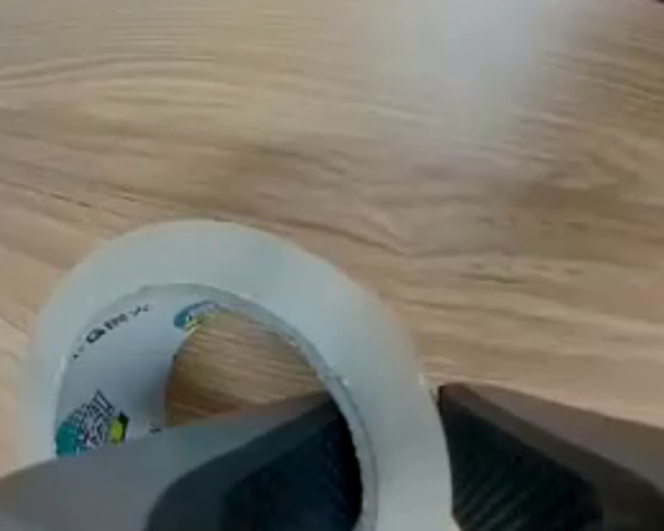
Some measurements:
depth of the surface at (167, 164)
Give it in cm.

15.0 cm

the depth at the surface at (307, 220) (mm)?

136 mm

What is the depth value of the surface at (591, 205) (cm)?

11.8 cm

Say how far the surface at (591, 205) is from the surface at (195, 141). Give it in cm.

15.5 cm

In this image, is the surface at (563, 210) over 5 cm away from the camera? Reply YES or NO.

YES

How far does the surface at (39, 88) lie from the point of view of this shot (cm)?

17.6 cm

